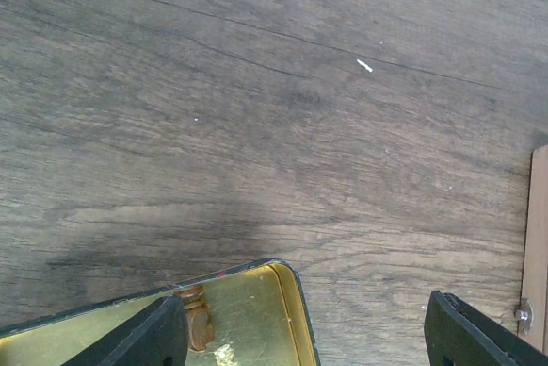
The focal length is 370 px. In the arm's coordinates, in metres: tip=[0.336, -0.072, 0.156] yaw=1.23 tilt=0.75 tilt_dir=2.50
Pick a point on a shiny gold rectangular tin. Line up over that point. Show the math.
Shiny gold rectangular tin: pixel (260, 358)
Where the gripper would land: (247, 300)
Error right in the picture ≈ 0.009 m
Error up in the picture ≈ -0.034 m
Picture right, in the arm's axes = (cos(yaw), sin(yaw)) = (cos(1.23), sin(1.23)) = (0.334, 0.942)
Picture up, in the arm's axes = (-sin(yaw), cos(yaw)) = (-0.942, 0.334)
Move = error right × picture right + error up × picture up = 0.009 × (0.334, 0.942) + (-0.034) × (-0.942, 0.334) = (0.035, -0.003) m
Target = tip + move = (0.336, -0.072) + (0.035, -0.003) = (0.371, -0.075) m
Length of the move = √(0.035² + (-0.003)²) = 0.035 m
Lined up before the move (within 0.02 m)? 0.035 ≥ 0.02, so no
